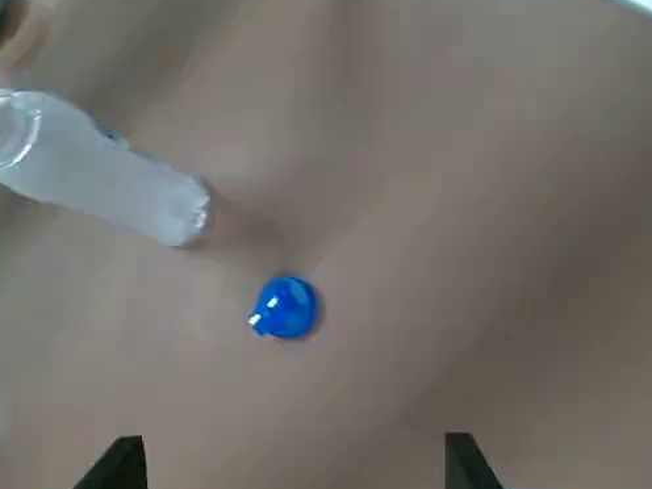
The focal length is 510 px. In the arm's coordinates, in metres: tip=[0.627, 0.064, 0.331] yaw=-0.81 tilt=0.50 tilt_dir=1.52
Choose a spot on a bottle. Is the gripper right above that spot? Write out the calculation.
Bottle: pixel (78, 179)
Spot straight below the gripper: (449, 401)
Error right in the picture ≈ -0.282 m
Error up in the picture ≈ 0.188 m
Picture right, in the arm's axes = (cos(yaw), sin(yaw)) = (cos(-0.81), sin(-0.81)) = (0.689, -0.724)
Picture up, in the arm's axes = (-sin(yaw), cos(yaw)) = (0.724, 0.689)
Move = error right × picture right + error up × picture up = -0.282 × (0.689, -0.724) + 0.188 × (0.724, 0.689) = (-0.058, 0.334) m
Goal = tip + move = (0.627, 0.064) + (-0.058, 0.334) = (0.569, 0.398) m
Distance to move = √((-0.058)² + 0.334²) = 0.339 m
Lined up (within 0.02 m)? 0.339 ≥ 0.02, so no
